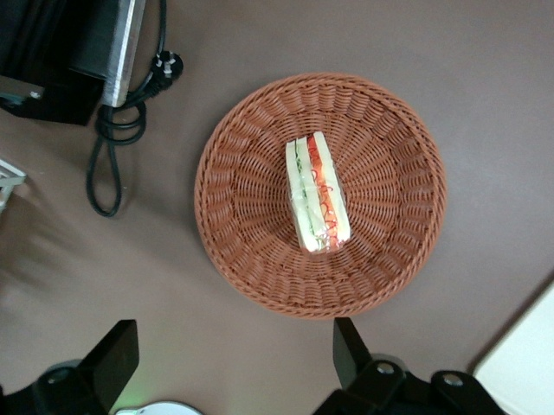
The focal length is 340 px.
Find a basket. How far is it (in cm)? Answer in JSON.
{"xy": [260, 260], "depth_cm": 45.3}
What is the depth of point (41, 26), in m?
0.30
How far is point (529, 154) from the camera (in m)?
0.43
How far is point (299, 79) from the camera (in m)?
0.38
